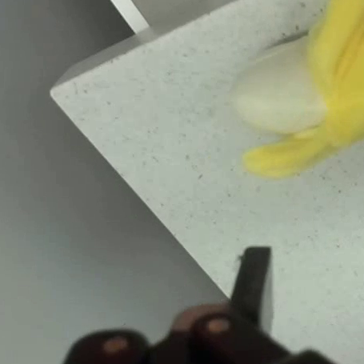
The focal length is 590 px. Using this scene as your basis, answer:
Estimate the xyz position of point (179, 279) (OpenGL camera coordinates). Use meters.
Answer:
(-0.002, -0.093, -0.572)

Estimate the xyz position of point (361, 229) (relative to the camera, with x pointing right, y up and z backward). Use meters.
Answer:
(0.116, -0.031, -0.370)

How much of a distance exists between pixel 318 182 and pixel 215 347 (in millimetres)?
261

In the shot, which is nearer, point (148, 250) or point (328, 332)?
point (328, 332)

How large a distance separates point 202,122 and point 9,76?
0.568ft

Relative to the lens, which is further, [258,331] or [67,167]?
[67,167]

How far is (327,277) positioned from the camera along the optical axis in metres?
0.41

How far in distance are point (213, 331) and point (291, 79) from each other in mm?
176

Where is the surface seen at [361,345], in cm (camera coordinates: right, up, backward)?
(14.1, -13.1, -44.8)

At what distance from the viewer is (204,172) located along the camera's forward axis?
1.260 feet

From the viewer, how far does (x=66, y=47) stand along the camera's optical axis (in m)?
0.51

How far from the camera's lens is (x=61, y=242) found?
0.47m

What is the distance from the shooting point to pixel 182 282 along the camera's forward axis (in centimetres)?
57.3

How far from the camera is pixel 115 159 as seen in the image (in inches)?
15.86

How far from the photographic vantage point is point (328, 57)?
251 mm

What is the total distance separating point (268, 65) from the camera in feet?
0.92

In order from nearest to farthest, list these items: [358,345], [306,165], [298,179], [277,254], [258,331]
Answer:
1. [258,331]
2. [306,165]
3. [298,179]
4. [277,254]
5. [358,345]

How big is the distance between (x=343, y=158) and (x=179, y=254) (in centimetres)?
26.9

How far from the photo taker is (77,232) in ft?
1.57

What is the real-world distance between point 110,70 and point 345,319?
0.25 metres

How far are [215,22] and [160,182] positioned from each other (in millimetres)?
127

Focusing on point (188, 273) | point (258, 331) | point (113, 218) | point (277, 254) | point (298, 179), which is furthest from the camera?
point (188, 273)

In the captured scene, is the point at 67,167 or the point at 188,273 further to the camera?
the point at 188,273
